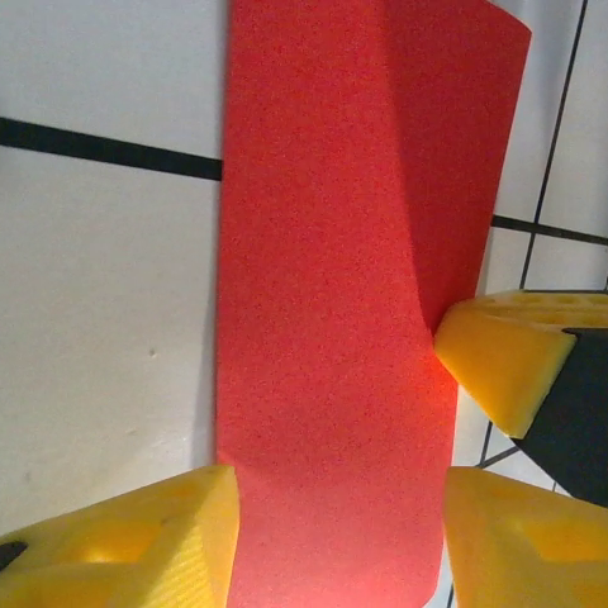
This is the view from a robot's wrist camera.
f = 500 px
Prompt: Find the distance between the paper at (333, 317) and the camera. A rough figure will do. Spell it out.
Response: Thirteen centimetres

